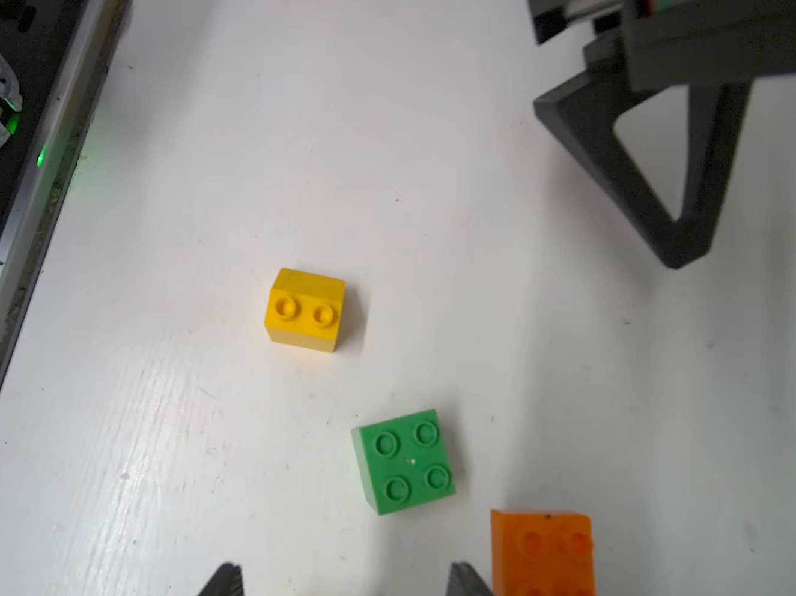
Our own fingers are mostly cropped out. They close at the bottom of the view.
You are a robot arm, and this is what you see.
**Question:** How much more must the gripper move forward for its fingers to be level with the green square brick at column 402, row 456? Give it in centimeters. No need to be exact. Just the number.
**Answer:** 6

**Question:** The green square brick at column 402, row 456, relative to the gripper: left side or right side?
**Answer:** right

**Question:** displacement to the yellow brick at column 306, row 299, fingertip origin, gripper axes
Give it in centimeters. No need to be exact. Just the number. Positive means left and up and forward.
**Answer:** (2, 3, 10)

